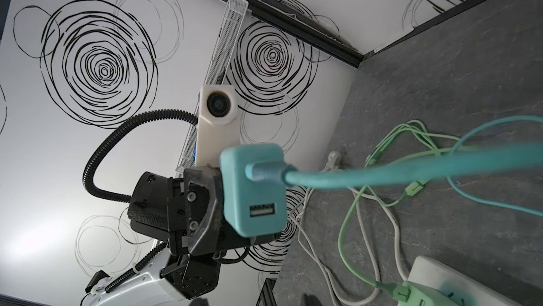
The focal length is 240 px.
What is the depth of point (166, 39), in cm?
69.2
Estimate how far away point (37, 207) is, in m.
0.696
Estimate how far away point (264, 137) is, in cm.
76.5
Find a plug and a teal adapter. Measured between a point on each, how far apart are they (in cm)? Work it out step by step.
Plug: pixel (428, 304), depth ≈ 22.6 cm
Teal adapter: pixel (254, 209), depth ≈ 10.9 cm
Offset in the image plane ≈ 19.5 cm
Depth offset = 22.6 − 10.9 = 11.7 cm
Total distance = √(offset in the image plane² + depth offset²) = √(19.5² + 11.7²) = 22.7 cm
